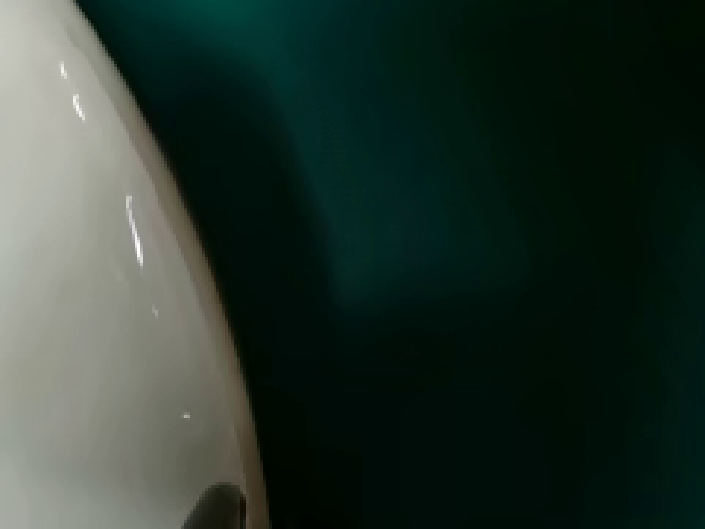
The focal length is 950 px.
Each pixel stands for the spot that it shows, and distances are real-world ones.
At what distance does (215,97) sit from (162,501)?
44 millimetres

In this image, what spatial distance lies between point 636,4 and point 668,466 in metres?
0.044

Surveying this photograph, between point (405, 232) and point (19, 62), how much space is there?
0.043 meters

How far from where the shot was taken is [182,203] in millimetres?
96

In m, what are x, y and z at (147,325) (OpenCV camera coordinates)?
(-0.022, 0.006, 0.099)

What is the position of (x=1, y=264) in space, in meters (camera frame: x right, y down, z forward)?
(-0.039, 0.000, 0.101)

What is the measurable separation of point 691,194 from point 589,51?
0.016 m

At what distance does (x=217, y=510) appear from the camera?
8.6cm

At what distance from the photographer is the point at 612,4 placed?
0.087 meters

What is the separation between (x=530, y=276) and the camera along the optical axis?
9.4 cm

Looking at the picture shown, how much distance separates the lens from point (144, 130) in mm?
95

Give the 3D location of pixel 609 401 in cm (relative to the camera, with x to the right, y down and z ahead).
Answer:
(2.5, 1.3, 9.6)

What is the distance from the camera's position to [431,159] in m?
0.093

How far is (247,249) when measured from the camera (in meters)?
0.098

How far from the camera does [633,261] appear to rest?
0.092m

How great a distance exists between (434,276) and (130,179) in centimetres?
3.2

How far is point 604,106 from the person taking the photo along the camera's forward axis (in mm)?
90
